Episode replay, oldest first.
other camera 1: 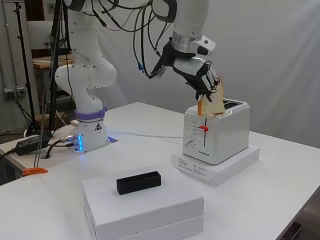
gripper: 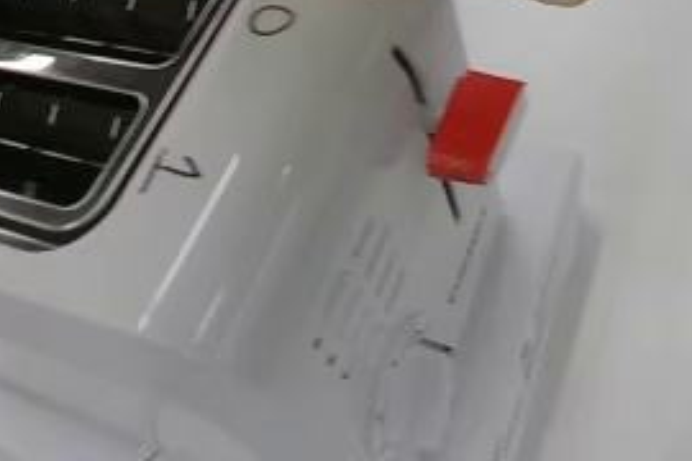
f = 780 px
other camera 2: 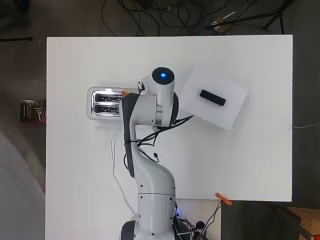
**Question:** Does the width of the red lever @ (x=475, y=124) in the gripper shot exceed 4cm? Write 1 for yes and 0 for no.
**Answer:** 0

